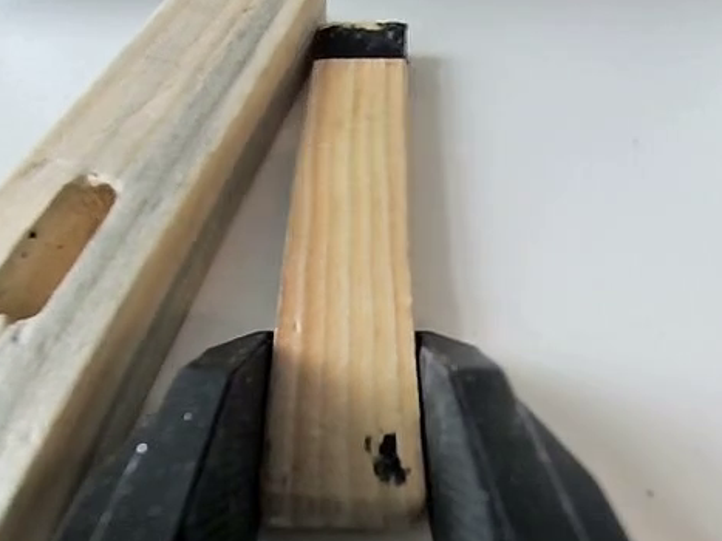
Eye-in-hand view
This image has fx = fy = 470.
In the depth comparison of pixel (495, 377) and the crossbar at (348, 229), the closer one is pixel (495, 377).
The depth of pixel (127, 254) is nine centimetres.
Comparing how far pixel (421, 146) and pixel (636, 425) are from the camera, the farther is pixel (421, 146).
